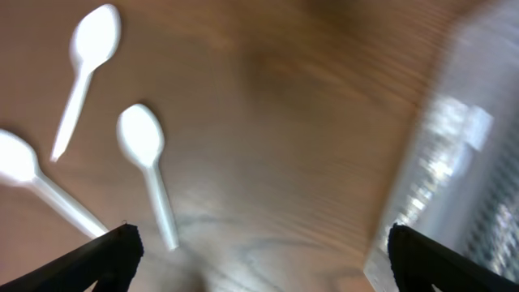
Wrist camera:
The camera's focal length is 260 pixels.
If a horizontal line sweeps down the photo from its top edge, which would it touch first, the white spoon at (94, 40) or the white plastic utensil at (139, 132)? The white spoon.
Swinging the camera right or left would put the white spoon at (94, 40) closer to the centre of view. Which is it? Left.
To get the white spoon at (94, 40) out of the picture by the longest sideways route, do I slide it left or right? Right.
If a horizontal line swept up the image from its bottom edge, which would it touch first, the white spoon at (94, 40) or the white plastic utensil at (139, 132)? The white plastic utensil.
